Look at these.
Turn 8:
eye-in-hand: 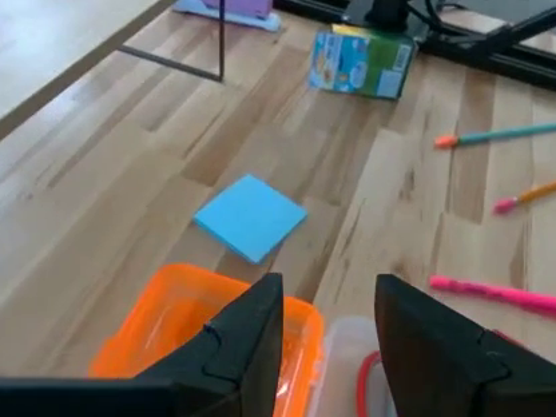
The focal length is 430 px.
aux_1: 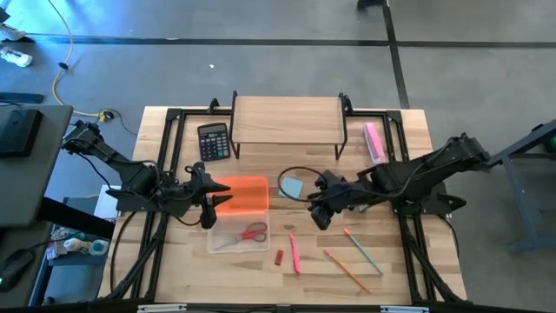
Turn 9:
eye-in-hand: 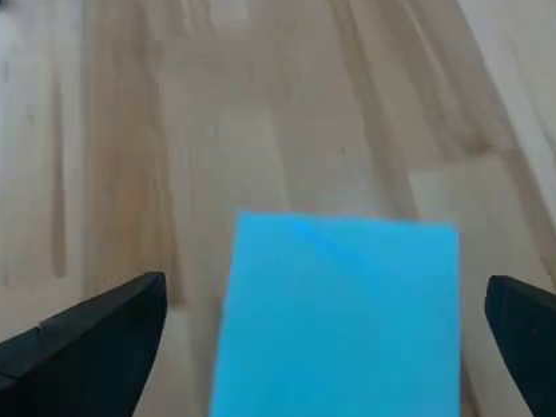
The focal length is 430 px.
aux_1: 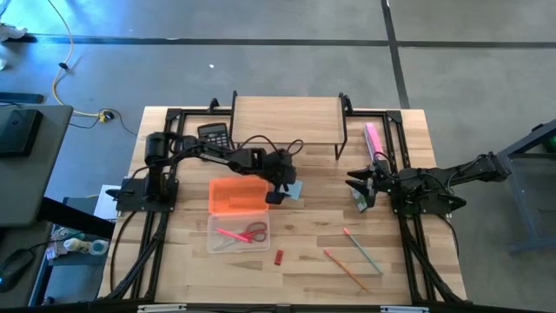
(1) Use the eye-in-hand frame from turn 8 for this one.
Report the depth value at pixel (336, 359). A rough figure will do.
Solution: The depth is 33 centimetres.
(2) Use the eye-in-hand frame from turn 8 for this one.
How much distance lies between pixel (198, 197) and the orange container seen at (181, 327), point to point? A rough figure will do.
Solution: Roughly 14 centimetres.
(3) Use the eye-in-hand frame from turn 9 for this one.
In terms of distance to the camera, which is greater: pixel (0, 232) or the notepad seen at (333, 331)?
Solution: Probably pixel (0, 232).
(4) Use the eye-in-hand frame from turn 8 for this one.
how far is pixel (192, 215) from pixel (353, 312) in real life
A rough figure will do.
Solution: About 17 centimetres, straight-line.
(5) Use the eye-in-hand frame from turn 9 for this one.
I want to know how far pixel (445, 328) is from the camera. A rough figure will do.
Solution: Looks like 13 centimetres.
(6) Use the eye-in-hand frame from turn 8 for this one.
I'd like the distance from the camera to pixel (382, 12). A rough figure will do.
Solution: 64 centimetres or so.
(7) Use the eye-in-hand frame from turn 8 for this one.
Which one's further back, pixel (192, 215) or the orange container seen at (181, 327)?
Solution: Pixel (192, 215) lies farther out.
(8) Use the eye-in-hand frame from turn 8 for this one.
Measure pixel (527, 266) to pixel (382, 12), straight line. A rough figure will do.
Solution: Around 43 centimetres, point to point.
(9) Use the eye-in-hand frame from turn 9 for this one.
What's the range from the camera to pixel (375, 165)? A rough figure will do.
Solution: Looks like 16 centimetres.
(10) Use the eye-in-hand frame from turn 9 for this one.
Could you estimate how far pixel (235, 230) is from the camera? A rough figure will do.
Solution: Its depth is about 16 centimetres.
